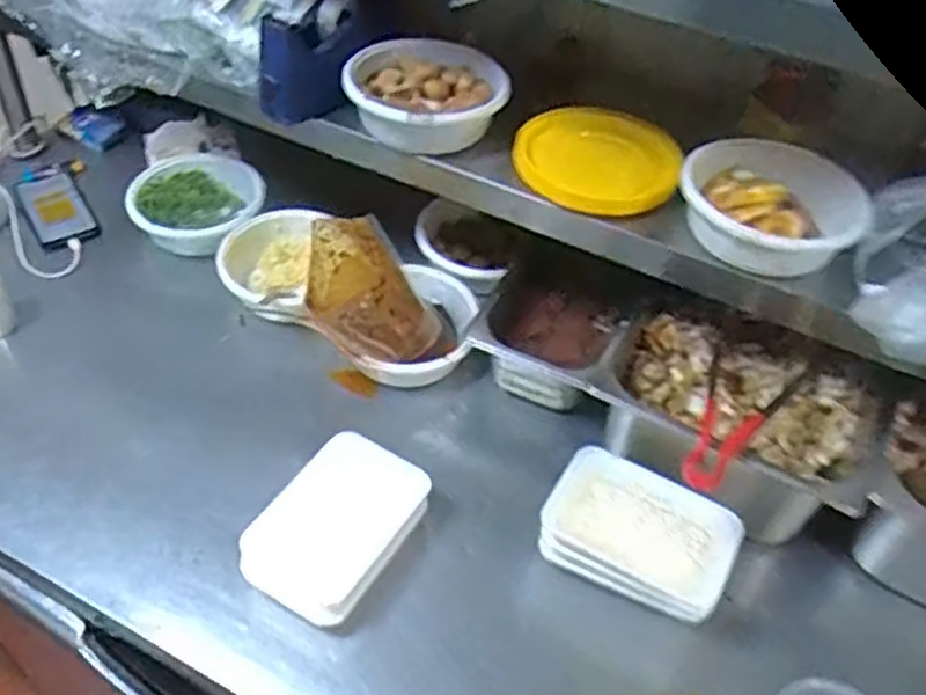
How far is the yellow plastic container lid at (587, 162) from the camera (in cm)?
90.1
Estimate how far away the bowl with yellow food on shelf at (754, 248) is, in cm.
83.4
